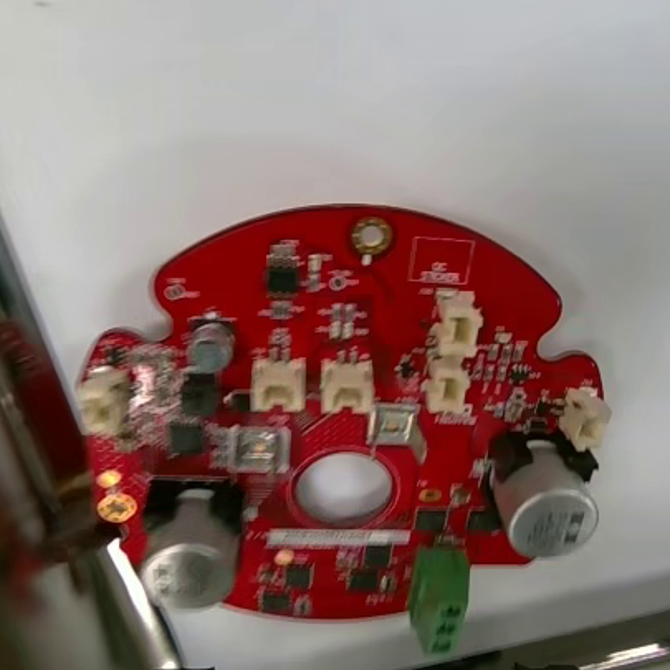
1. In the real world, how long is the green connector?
2.1 cm
